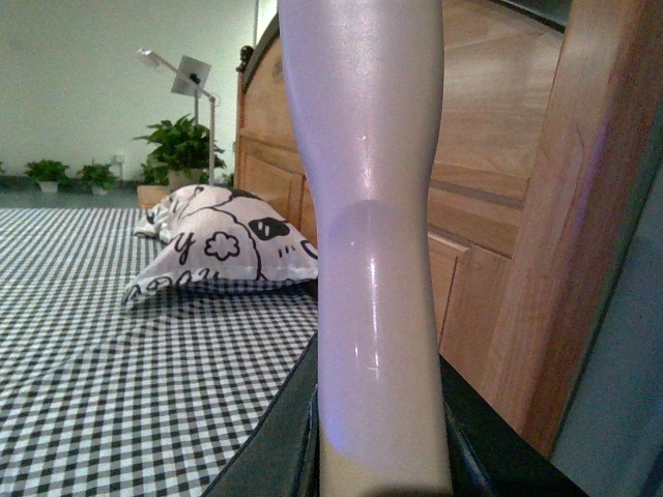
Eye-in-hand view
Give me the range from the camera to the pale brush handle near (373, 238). 8.0 cm
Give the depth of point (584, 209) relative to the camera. 34.0 cm
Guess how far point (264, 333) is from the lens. 75.8 cm
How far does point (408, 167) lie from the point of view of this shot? 8.6 cm
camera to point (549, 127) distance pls 36.5 cm
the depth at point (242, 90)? 140.2 cm
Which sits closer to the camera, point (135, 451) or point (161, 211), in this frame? point (135, 451)
